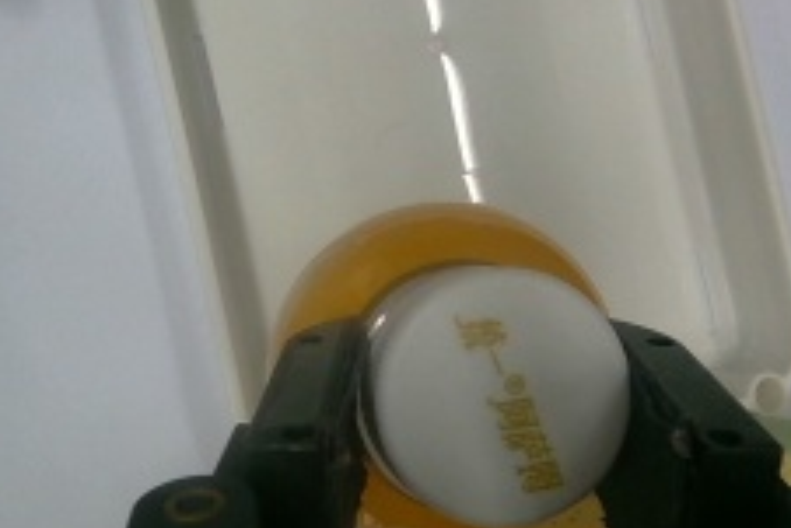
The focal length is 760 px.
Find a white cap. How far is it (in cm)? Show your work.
Pixel: (498, 372)
Opposite edges: (365, 396), (628, 396)
Apparent size = 628 - 365 = 263 px
Actual size ≈ 3.2 cm
Depth = focal length * actual size / apparent size = 760 * 3.2 / 263 = 9.2 cm
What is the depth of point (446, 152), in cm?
28.7
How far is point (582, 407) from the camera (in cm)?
9.3
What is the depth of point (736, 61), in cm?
27.6
